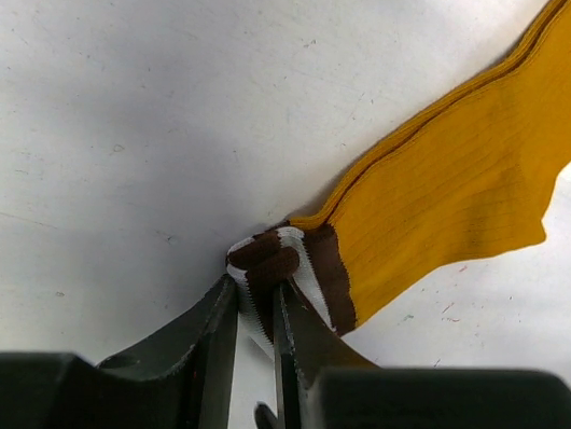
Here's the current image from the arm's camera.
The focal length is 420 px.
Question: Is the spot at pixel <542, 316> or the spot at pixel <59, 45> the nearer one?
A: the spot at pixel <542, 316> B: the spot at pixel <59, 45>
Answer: B

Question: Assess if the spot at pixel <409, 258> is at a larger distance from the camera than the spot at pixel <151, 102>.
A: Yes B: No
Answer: A

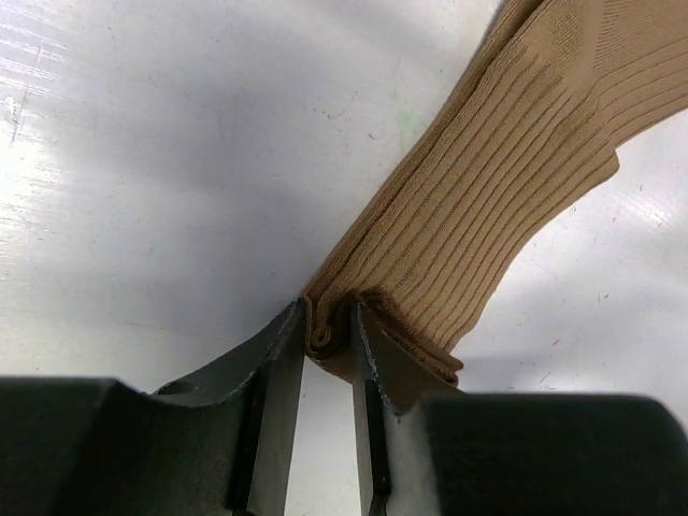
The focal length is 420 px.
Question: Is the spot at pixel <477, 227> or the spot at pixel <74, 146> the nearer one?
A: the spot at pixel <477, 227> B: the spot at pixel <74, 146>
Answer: B

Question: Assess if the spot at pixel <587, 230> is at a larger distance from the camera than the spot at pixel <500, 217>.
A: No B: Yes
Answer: B

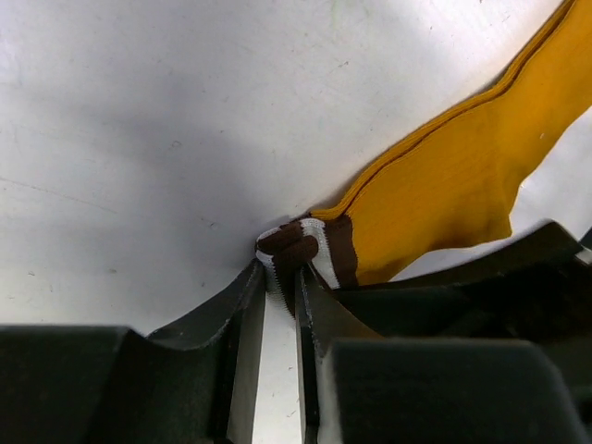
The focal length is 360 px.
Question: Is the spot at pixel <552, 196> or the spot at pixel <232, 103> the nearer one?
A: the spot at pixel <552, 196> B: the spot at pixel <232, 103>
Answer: B

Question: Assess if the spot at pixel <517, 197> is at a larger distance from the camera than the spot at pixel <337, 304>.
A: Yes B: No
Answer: A

